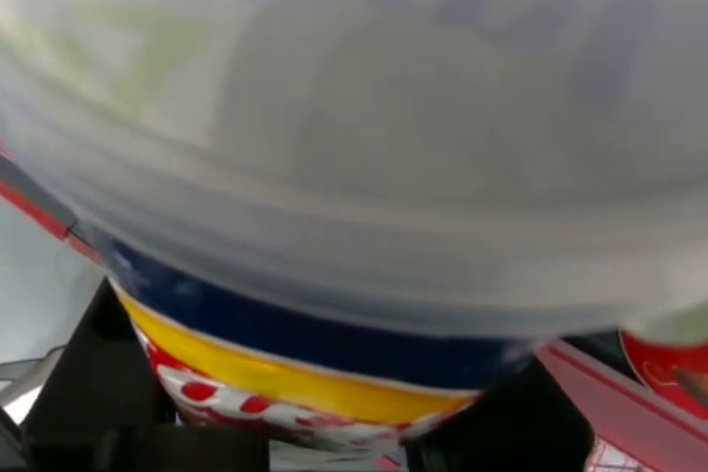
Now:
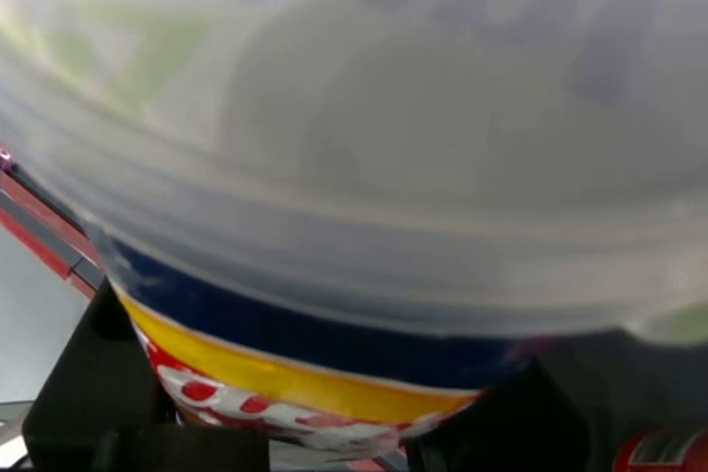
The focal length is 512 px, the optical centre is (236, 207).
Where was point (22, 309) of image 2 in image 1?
[21, 272]
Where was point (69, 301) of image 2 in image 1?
[67, 257]
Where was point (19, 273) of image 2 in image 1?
[15, 238]
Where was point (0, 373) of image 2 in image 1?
[5, 336]
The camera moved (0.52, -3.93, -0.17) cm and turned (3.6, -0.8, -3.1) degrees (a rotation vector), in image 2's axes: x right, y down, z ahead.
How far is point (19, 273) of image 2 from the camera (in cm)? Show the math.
Same point in image 1: (15, 238)
Lens distortion: small
With the camera's turn undone = (15, 238) rotated by (-3.6, 0.8, 3.1) degrees = (20, 258)
Parallax in y = 258 - 273 = -15 px
Pixels from centre = 258 - 207 = 51 px
Depth = (focal length × move down - pixels from centre × move ahead) / parallax = (512 × (-3.93) - 51 × (-0.17)) / (-15) = (-2012.16 - (-8.67)) / (-15) = -2003.49 / (-15) = 133.6 cm
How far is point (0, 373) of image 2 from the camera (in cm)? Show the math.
Same point in image 1: (5, 336)
Lens distortion: small
With the camera's turn undone = (5, 336) rotated by (-3.6, 0.8, 3.1) degrees = (2, 357)
Parallax in y = 357 - 373 = -16 px
Pixels from centre = 357 - 207 = 150 px
Depth = (focal length × move down - pixels from centre × move ahead) / parallax = (512 × (-3.93) - 150 × (-0.17)) / (-16) = (-2012.16 - (-25.5)) / (-16) = -1986.66 / (-16) = 124.2 cm
